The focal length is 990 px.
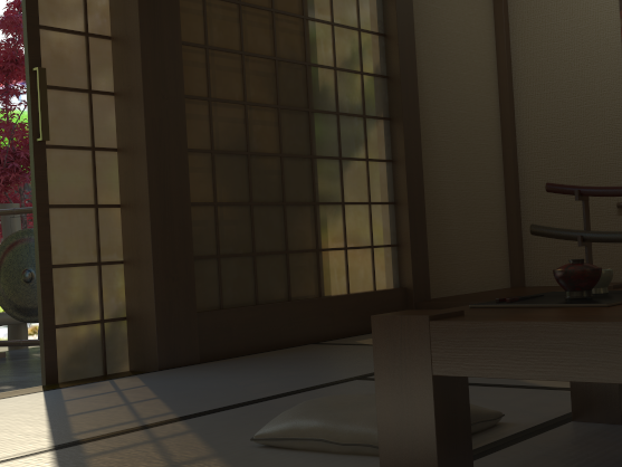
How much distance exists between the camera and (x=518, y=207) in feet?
22.8

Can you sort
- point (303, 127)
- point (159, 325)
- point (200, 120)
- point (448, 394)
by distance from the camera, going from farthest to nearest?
point (303, 127) > point (200, 120) > point (159, 325) > point (448, 394)

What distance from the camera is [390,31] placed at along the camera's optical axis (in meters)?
5.89

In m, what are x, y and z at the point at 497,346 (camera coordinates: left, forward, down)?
(-0.33, 1.75, 0.20)

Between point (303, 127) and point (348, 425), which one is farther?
point (303, 127)

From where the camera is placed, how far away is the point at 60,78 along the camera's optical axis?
4153 millimetres

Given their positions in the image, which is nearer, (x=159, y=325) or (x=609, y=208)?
(x=159, y=325)

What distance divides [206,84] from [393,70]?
1568mm

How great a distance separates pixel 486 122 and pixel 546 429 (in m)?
4.52

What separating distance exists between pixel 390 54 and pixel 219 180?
168 cm

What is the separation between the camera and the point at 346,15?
5.62 meters

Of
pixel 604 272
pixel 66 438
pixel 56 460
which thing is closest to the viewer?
pixel 604 272

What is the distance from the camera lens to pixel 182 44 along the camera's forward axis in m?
4.57

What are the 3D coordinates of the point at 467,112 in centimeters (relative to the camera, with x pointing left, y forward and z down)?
(-103, 661, -80)

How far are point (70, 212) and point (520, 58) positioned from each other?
3886 mm

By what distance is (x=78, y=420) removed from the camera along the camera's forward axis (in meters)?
3.00

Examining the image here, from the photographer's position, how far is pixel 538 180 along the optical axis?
6.88 m

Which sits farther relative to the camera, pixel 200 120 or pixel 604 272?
pixel 200 120

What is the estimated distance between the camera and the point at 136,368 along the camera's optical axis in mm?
4311

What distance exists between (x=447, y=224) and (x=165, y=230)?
8.25 feet

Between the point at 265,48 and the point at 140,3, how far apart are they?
3.06 feet

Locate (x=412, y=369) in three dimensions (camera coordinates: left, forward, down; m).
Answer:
(-0.19, 1.86, 0.25)

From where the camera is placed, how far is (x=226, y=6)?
483 centimetres
